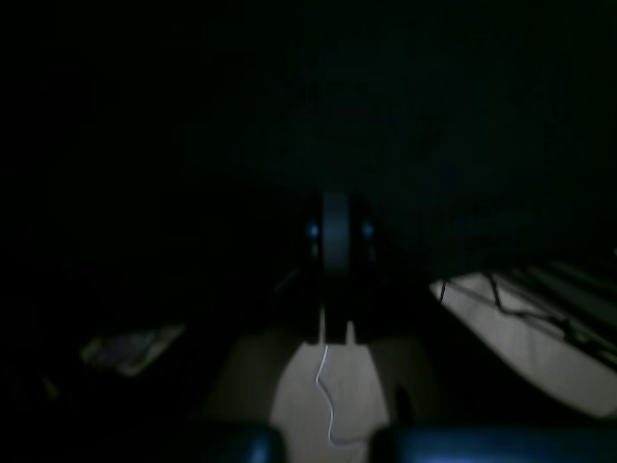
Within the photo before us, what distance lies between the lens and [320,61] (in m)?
0.12

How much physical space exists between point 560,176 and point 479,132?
0.04 meters

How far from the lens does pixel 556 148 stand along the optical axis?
0.14m

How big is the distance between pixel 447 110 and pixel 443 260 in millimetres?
60

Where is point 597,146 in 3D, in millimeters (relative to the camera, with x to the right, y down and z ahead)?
(120, -35, 136)

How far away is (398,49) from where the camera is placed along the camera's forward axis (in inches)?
4.82

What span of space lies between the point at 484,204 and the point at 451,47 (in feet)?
0.20

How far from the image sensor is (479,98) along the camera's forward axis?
5.05 inches

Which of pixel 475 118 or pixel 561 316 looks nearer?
pixel 475 118

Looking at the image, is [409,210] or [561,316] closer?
[409,210]

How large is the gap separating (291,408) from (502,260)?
938 millimetres

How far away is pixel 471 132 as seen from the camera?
132 millimetres

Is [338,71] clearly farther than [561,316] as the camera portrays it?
No

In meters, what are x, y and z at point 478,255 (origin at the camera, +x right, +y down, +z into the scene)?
(0.073, 0.010, 0.144)

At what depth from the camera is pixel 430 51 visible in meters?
0.12

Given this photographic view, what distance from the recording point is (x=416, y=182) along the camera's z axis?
0.14 metres

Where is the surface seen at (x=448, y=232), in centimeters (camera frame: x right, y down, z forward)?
(5.8, 0.0, 14.2)

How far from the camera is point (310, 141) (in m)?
0.13

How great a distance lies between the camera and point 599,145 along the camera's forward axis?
13.6 centimetres
